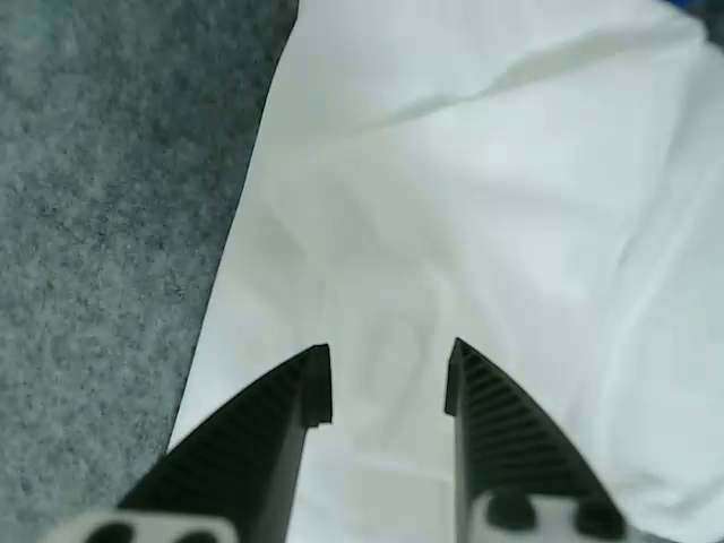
Operator: Which one is less deep in the scene, point (207, 454) or point (325, 396)?
Robot: Point (207, 454)
Operator: Guess how far point (252, 363) is from the lens.
Robot: 176 millimeters
Operator: From this vantage point, how far off is point (284, 474)?
Robot: 98 millimeters
Operator: the camera and point (265, 516) less than 110 millimeters apart?
Robot: Yes
Operator: Point (518, 427) — depth?
Robot: 95 millimeters
